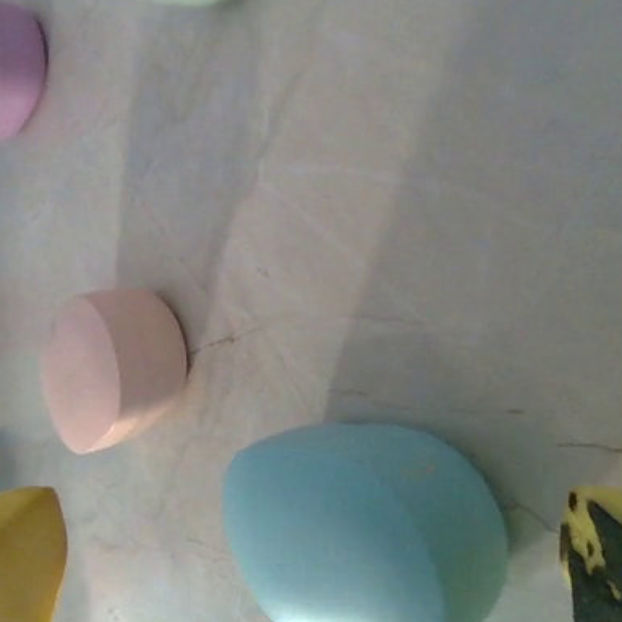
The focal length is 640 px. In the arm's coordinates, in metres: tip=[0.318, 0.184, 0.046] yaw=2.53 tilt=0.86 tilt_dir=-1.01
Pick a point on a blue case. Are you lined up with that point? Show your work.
Blue case: pixel (368, 538)
Where the gripper would land, going straight down: (379, 487)
Error right in the image ≈ 0.001 m
Error up in the image ≈ -0.007 m
Image right, in the arm's axes = (cos(yaw), sin(yaw)) = (cos(2.53), sin(2.53)) = (-0.819, 0.574)
Image up, in the arm's axes = (-sin(yaw), cos(yaw)) = (-0.574, -0.819)
Move = error right × image right + error up × image up = 0.001 × (-0.819, 0.574) + (-0.007) × (-0.574, -0.819) = (0.003, 0.006) m
Goal = tip + move = (0.318, 0.184) + (0.003, 0.006) = (0.321, 0.190) m
Distance to move = √(0.003² + 0.006²) = 0.007 m
Lined up (within 0.02 m)? 0.007 < 0.02, so yes
